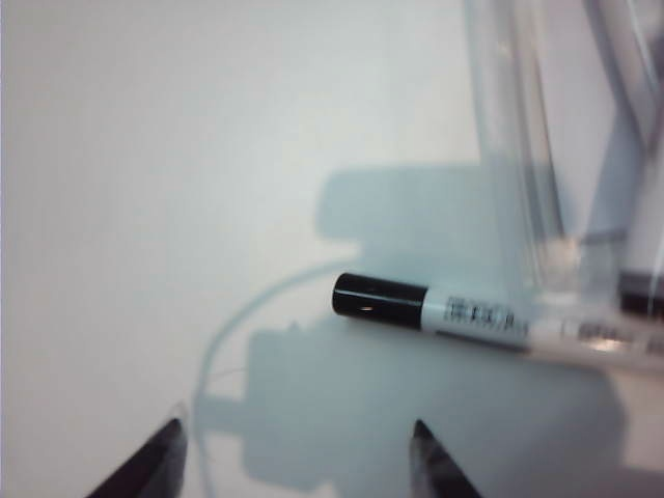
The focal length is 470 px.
In this image, the marker seen at <620, 341> sits on the gripper's right.
Looking down the gripper's axis, the fingertips are behind the marker seen at <620, 341> by 1.6 in.
